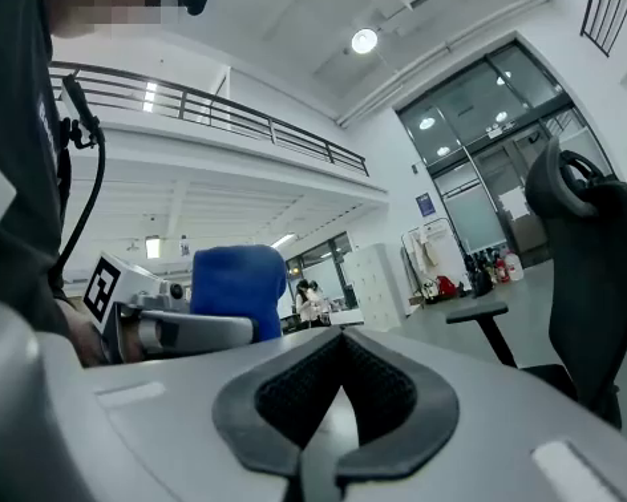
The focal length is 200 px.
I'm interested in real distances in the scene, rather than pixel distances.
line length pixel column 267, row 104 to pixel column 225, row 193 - 1.88 m
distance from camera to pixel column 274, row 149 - 2.25 m
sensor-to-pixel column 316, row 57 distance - 3.08 m
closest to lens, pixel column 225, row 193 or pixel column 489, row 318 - Pixel column 489, row 318
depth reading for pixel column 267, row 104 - 3.06 m
